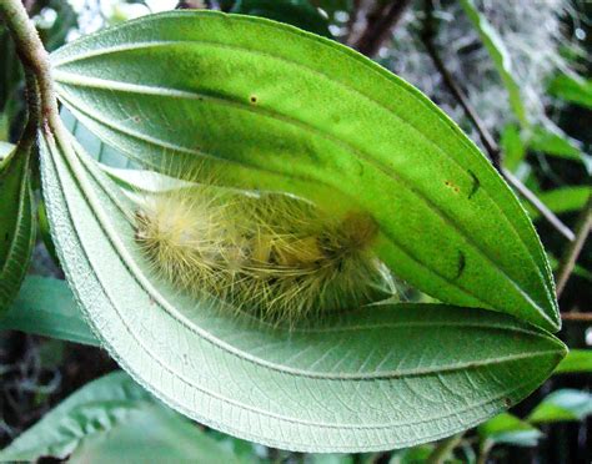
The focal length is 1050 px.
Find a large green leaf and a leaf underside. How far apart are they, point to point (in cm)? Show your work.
Large green leaf: at (281, 363), depth: about 18.6 cm
Leaf underside: at (315, 142), depth: about 18.7 cm
Gap across the image: about 4.0 cm
Depth gap = 18.7 - 18.6 = 0.1 cm
Total distance = sqrt(gap across the image^2 + depth gap^2) = sqrt(4.0^2 + 0.1^2) = 4.0 cm
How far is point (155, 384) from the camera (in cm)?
17.1
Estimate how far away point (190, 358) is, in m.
0.179
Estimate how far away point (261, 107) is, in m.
0.186
